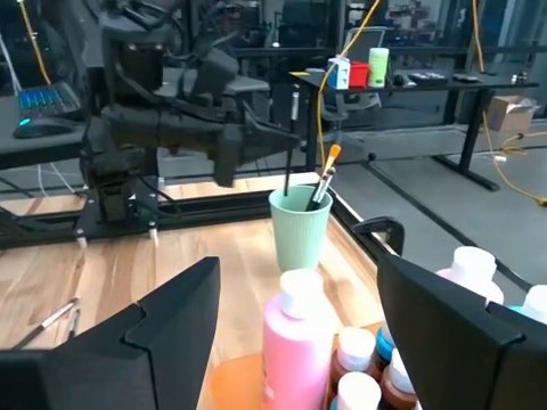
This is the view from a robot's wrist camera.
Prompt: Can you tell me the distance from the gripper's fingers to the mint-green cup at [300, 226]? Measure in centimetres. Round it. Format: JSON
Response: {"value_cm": 35}

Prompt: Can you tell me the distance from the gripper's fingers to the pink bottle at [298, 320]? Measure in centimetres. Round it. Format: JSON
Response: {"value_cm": 14}

